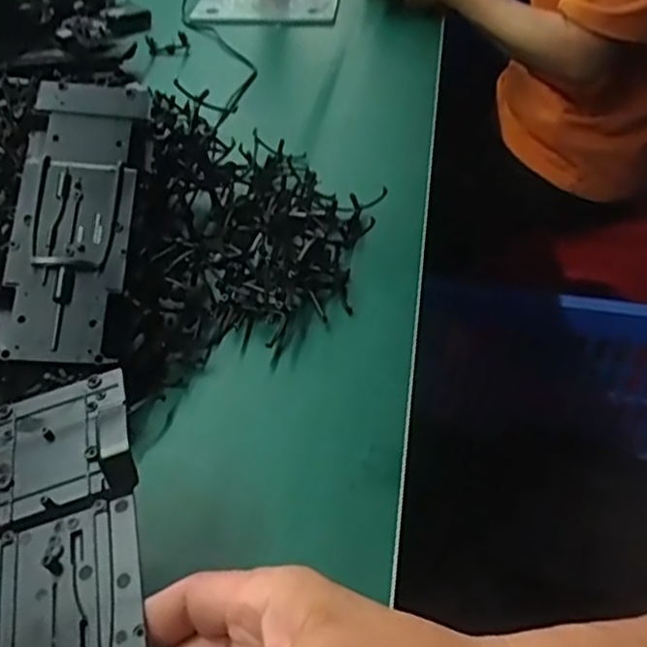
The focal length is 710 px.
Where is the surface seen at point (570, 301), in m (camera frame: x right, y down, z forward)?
(0.350, -0.031, 1.012)

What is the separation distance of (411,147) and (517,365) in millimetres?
438

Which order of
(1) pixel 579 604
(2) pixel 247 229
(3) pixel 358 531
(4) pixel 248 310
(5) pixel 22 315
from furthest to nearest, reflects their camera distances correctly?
(1) pixel 579 604, (2) pixel 247 229, (4) pixel 248 310, (5) pixel 22 315, (3) pixel 358 531

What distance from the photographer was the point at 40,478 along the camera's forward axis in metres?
0.302

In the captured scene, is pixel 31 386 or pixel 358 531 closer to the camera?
pixel 358 531

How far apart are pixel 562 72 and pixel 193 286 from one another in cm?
68.6

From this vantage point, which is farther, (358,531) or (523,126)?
(523,126)

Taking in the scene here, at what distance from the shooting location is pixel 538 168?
3.395ft

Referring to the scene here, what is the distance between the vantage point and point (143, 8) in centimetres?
99.4

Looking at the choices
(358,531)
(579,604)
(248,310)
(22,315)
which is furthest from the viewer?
(579,604)

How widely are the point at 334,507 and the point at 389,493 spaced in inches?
1.22

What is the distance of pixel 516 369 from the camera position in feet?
3.421

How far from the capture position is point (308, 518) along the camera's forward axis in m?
0.372

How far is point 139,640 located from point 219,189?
0.447m

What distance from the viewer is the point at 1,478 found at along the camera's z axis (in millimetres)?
306

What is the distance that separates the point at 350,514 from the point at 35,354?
19.8cm

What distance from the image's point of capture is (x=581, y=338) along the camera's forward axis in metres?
1.029

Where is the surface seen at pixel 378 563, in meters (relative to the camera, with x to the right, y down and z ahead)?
(0.028, 0.120, 0.354)

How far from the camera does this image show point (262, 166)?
25.15 inches

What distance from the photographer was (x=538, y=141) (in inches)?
40.12

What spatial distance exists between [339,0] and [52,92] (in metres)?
0.662

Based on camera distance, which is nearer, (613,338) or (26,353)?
(26,353)

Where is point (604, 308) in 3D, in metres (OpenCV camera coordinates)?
(0.399, -0.021, 1.016)
